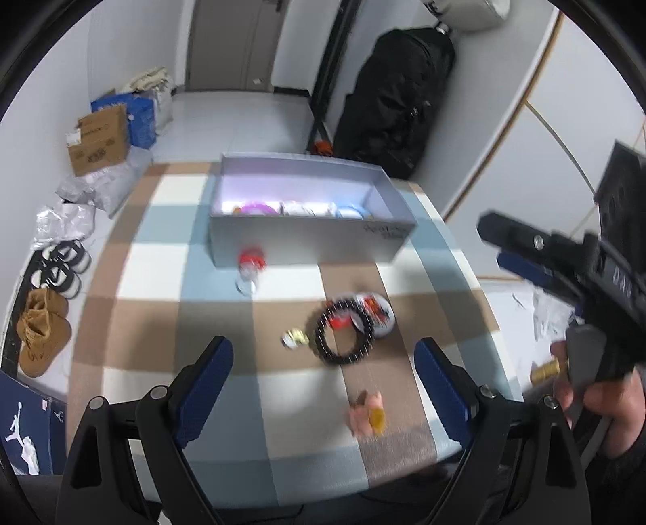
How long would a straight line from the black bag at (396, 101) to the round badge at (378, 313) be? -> ~431 mm
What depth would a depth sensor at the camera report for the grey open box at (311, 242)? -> ~208 mm
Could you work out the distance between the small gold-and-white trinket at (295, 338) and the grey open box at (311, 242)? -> ~80 mm
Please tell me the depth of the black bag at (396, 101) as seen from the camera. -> ~391 mm
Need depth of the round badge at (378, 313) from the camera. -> ~213 mm
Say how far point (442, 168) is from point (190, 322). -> ~536 mm
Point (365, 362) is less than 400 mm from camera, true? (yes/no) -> yes
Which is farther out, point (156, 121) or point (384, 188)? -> point (156, 121)
